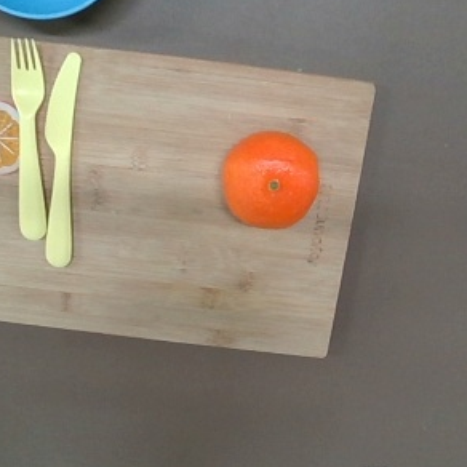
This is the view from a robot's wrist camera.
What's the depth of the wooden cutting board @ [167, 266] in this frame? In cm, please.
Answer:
About 52.7 centimeters.
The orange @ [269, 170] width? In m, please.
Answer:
About 0.070 meters.
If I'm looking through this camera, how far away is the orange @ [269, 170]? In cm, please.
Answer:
About 44.4 centimeters.
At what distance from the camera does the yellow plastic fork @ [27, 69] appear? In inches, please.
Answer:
About 18.8 inches.
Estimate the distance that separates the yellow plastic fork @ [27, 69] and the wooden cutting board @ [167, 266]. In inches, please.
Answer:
About 7.5 inches.
